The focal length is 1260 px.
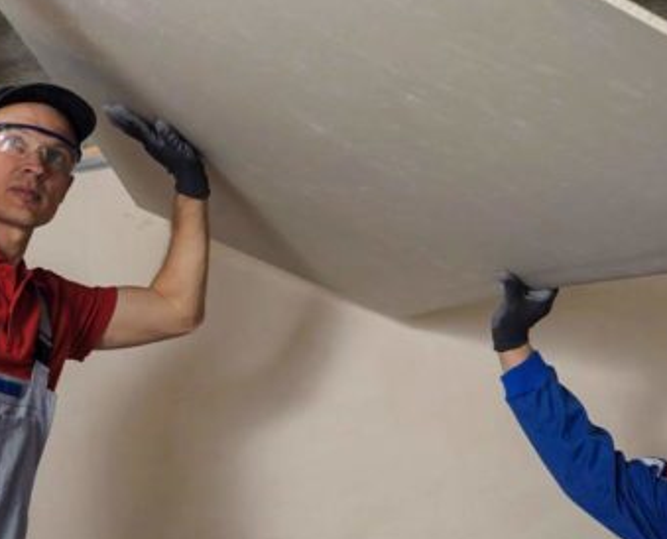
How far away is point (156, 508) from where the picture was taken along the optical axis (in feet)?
11.4

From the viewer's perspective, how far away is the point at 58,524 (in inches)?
137

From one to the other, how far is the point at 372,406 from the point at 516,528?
0.51m

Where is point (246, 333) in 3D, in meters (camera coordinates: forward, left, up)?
(3.58, 0.24, -0.18)

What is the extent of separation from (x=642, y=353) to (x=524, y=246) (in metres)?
1.09

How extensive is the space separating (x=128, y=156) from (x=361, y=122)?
0.96 meters

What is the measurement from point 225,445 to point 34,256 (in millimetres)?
766

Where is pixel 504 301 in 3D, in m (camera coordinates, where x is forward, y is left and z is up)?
(2.87, -0.39, -0.07)

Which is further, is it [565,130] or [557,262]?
[557,262]

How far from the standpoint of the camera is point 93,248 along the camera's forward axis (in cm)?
362

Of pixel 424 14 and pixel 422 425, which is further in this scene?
pixel 422 425

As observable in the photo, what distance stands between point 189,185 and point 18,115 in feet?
1.42

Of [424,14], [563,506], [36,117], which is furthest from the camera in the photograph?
[563,506]

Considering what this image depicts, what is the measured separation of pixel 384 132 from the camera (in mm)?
2128

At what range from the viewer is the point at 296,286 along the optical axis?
3.60 m

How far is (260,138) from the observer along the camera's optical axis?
2430 mm

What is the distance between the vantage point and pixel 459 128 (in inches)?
78.8

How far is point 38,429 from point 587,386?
1.71 metres

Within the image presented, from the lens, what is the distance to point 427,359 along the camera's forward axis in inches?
140

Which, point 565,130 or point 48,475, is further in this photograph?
point 48,475

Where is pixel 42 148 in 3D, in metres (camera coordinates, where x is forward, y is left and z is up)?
(2.42, 0.56, 0.23)

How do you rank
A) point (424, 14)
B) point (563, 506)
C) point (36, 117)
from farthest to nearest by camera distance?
1. point (563, 506)
2. point (36, 117)
3. point (424, 14)

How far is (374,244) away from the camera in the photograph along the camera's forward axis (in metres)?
2.88
